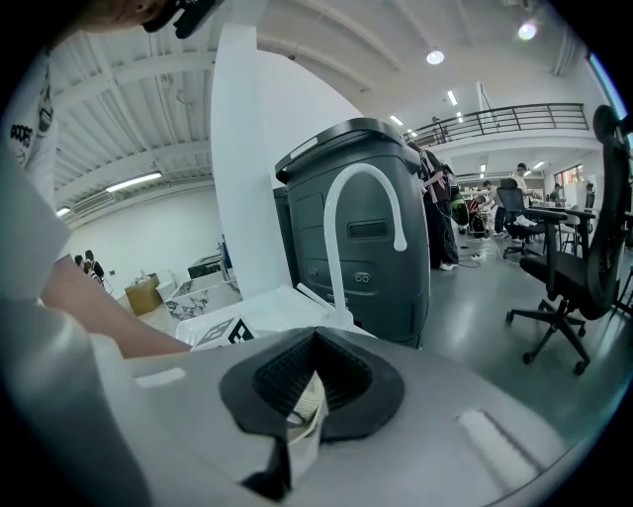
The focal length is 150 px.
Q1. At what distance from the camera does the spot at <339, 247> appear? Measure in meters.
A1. 0.520 m

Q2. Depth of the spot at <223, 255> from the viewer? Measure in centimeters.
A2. 164.7 cm

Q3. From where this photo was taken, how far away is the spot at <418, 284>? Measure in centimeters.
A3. 44.0 cm

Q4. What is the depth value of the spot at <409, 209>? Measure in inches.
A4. 16.0 in

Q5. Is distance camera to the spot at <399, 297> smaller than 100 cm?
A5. yes

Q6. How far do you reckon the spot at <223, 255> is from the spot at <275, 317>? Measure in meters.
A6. 1.561 m

